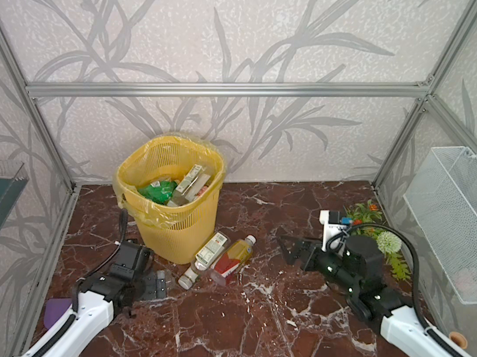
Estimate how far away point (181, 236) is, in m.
0.870
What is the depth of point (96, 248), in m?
1.055
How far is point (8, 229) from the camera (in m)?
0.918
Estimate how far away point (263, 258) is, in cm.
102.7
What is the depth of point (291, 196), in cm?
120.1
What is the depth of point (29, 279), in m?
1.020
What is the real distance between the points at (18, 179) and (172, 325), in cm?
53.5
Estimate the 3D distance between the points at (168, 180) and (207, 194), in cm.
20.1
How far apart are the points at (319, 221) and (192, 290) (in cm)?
43.3
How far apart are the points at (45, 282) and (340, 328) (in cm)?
87.6
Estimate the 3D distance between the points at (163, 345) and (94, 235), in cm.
44.6
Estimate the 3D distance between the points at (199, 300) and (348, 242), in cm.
48.0
